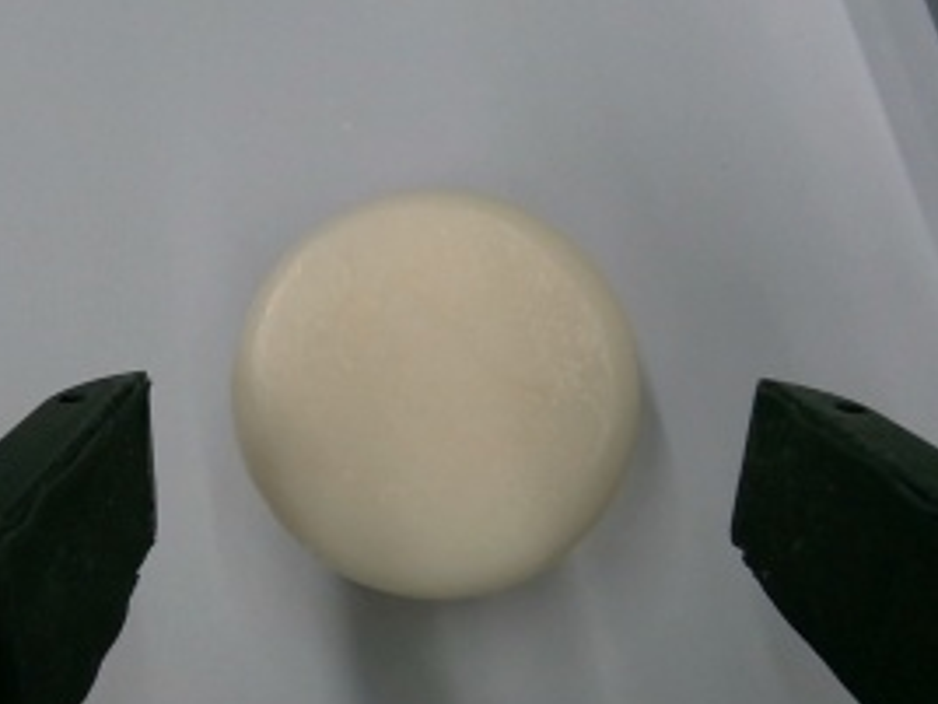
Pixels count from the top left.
(1) What width must the gripper clear to close on the round cream-white soap bar (cm)? No need to be exact. Answer in a sentence.
Solution: I'd say 6 centimetres.
(2) From the camera, how far is the round cream-white soap bar (cm)? No need to be exact. Tell me briefly.
Solution: Close to 12 centimetres.
